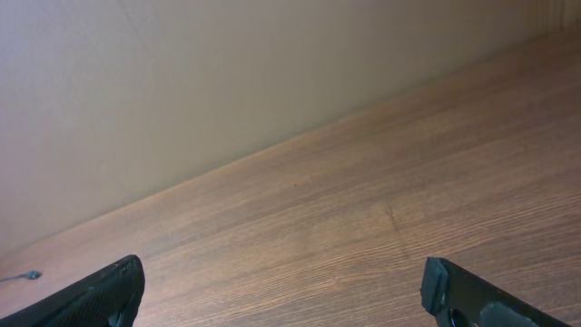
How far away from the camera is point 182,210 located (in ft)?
1.816

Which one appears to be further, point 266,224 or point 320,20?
point 320,20

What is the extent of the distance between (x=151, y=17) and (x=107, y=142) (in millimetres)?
281

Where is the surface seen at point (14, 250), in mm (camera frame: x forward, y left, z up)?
(756, 705, -226)

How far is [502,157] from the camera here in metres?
0.336

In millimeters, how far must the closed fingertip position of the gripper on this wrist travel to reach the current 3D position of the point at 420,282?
209

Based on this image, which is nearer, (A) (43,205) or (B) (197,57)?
(B) (197,57)

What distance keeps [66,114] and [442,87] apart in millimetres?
739

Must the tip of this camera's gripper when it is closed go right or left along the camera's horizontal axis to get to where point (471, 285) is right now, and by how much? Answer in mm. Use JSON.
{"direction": "right", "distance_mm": 47}

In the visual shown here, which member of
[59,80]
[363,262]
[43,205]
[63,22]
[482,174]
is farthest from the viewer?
[43,205]

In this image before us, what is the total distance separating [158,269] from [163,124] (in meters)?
0.308

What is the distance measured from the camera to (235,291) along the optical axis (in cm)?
33.2

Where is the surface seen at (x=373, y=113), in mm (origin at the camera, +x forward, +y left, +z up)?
(563, -165, 93)

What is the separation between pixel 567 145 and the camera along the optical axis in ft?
1.022

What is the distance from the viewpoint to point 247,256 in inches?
14.64

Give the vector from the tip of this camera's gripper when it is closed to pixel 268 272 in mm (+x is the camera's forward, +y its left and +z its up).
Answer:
(242, 22, -90)

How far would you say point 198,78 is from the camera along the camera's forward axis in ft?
1.874

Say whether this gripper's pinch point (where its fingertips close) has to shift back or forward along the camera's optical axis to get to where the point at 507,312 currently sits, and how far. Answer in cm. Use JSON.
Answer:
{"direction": "back", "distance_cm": 3.2}

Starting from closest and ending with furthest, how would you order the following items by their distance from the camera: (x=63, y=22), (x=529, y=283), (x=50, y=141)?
(x=529, y=283) → (x=63, y=22) → (x=50, y=141)

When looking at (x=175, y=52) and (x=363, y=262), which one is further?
(x=175, y=52)

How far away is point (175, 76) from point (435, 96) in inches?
19.05

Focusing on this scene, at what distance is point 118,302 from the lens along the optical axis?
8.1cm

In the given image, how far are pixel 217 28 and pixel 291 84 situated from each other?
0.556ft

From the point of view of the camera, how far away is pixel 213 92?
0.585 m

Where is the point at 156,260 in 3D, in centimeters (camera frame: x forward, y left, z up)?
(45.0, 20.1, -15.0)

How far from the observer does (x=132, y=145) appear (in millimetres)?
634
